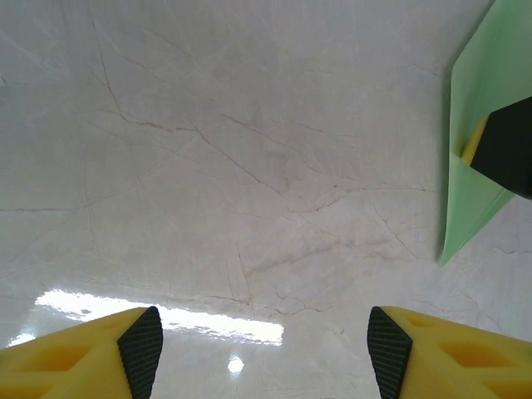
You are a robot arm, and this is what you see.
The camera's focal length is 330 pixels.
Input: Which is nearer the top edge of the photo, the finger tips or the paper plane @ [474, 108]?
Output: The paper plane @ [474, 108] is closer to the top edge than the finger tips.
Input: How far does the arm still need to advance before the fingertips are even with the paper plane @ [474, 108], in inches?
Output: That'd be 7.1 inches.
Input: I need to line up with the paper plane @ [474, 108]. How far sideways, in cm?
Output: Looks like 16.0 centimeters right.
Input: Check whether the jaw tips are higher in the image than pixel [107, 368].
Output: Yes.
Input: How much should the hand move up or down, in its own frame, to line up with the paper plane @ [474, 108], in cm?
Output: It's 2.8 centimeters up.
